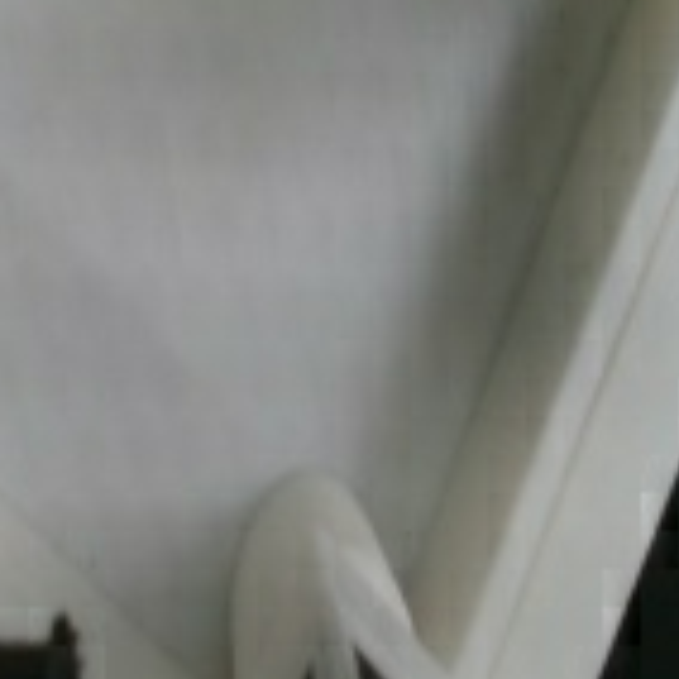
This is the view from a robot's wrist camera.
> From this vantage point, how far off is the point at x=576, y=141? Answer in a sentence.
The depth is 6.5 in.
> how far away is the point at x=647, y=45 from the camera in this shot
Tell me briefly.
About 6.0 in.
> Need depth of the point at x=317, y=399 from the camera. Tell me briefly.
Estimated at 6.2 in.
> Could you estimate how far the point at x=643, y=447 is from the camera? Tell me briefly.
Looks like 5.8 in.
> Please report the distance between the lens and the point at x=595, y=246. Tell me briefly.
Estimated at 5.8 in.
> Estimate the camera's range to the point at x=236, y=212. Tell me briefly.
Roughly 5.9 in.
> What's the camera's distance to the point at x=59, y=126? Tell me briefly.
5.5 in from the camera.
